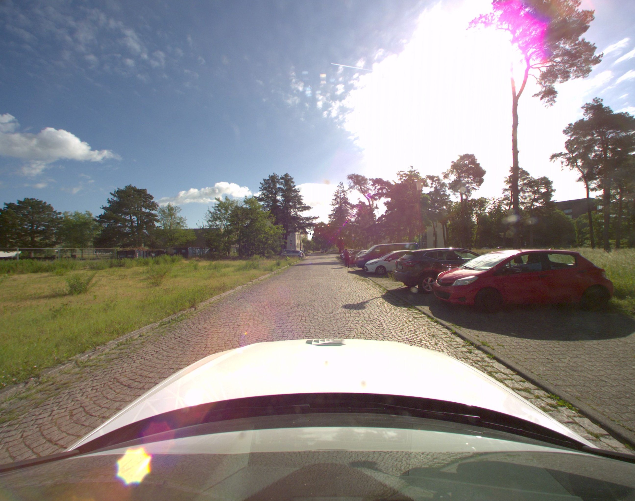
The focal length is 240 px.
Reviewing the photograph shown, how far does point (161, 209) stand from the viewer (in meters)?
62.6

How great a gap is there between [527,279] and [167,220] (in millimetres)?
73038

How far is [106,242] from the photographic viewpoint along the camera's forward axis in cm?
5534

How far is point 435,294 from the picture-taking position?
6.76 metres

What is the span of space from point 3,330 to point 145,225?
6879 cm

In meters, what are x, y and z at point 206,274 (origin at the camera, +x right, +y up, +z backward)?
(-6.79, -1.47, -13.97)

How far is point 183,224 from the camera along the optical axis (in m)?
66.0

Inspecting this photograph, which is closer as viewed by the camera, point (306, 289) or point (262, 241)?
point (306, 289)

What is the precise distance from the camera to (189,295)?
730cm

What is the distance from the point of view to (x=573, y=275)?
5695 millimetres

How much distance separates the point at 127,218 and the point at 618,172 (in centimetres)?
9443

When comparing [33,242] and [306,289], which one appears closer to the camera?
[306,289]

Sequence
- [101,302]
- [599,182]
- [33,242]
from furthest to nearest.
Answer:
[33,242] → [599,182] → [101,302]

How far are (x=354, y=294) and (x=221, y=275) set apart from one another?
903cm

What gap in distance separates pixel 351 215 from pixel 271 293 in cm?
7316

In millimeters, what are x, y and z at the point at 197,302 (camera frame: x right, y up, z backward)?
(-3550, -1512, -6768)

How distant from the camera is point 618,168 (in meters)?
30.4

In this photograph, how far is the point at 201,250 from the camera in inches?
1414

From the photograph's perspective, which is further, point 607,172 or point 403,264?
point 607,172

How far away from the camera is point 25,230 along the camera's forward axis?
59.4 metres

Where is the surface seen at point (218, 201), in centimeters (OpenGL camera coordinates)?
(-1732, 784, -3975)

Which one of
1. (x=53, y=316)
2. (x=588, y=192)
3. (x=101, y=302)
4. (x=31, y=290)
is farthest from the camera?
(x=588, y=192)

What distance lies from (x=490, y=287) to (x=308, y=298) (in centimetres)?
488
